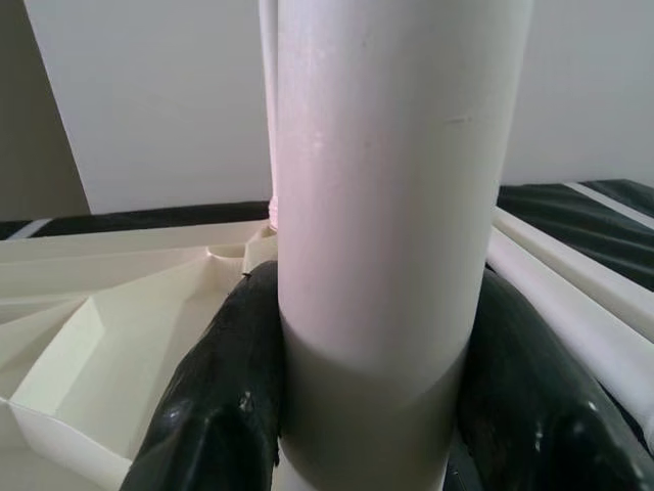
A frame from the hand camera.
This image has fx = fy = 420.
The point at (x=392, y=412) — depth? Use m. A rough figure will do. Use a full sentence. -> The point at (x=392, y=412) has a depth from the camera of 0.06 meters.
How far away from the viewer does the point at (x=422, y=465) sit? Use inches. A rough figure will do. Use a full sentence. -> The distance between the lens and the point at (x=422, y=465) is 3 inches.
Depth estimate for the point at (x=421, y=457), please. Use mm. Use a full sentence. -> The point at (x=421, y=457) lies at roughly 70 millimeters from the camera.
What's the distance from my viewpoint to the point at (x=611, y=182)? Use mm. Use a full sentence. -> The point at (x=611, y=182) appears at a camera distance of 549 millimeters.
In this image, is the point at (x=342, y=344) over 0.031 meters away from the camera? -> Yes.
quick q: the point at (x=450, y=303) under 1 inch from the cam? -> No.
